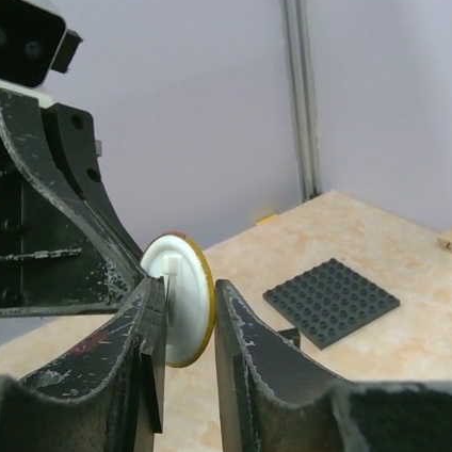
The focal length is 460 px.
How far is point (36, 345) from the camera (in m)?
0.660
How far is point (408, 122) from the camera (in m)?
0.680
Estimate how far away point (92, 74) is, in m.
0.664
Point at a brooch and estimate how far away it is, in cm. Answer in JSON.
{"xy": [182, 261], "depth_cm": 14.5}
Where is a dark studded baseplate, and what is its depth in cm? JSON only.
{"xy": [331, 300], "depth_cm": 61.0}
